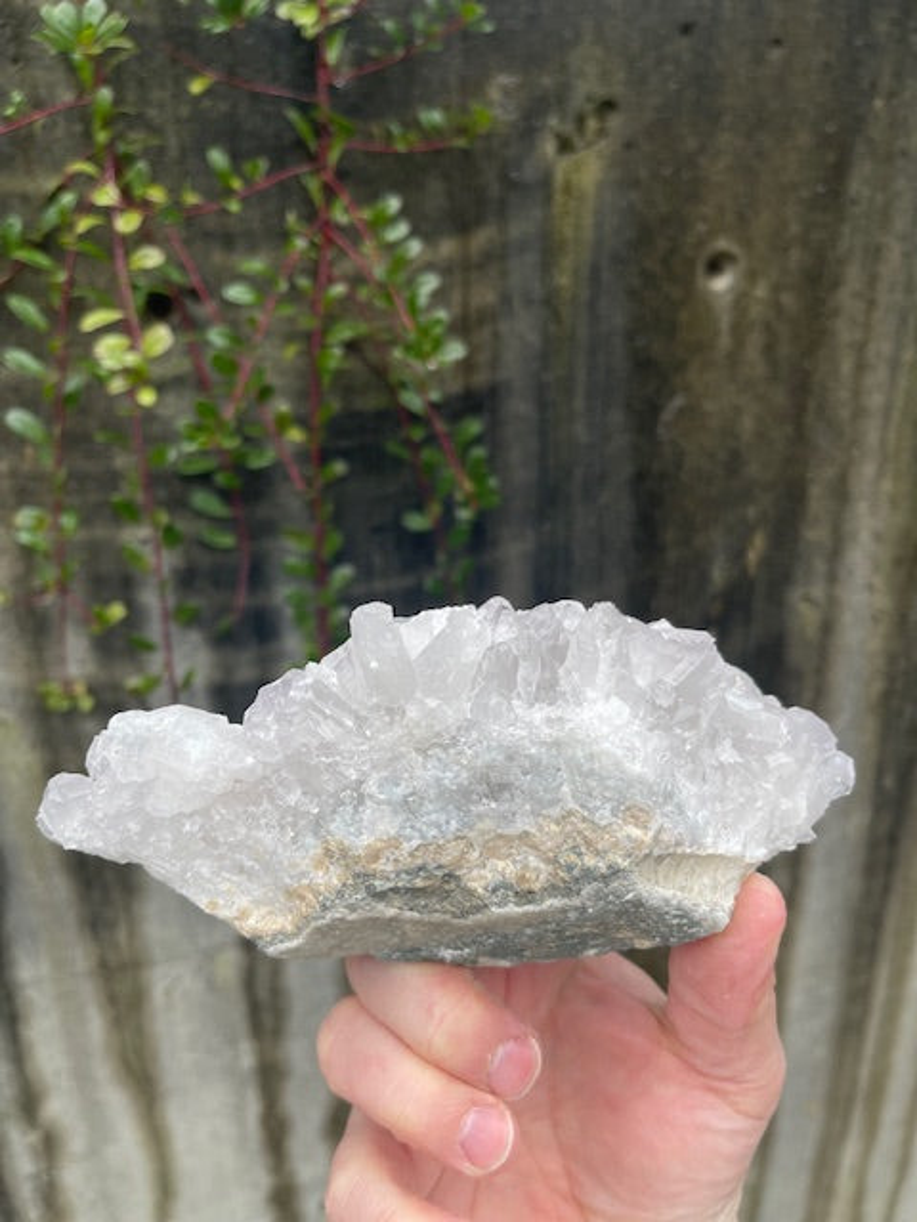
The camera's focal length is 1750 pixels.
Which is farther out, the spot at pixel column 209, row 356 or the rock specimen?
The spot at pixel column 209, row 356

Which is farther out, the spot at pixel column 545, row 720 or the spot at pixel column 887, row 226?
The spot at pixel column 887, row 226

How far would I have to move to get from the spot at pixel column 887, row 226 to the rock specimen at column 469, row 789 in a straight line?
225 millimeters

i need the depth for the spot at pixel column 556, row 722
338 millimeters

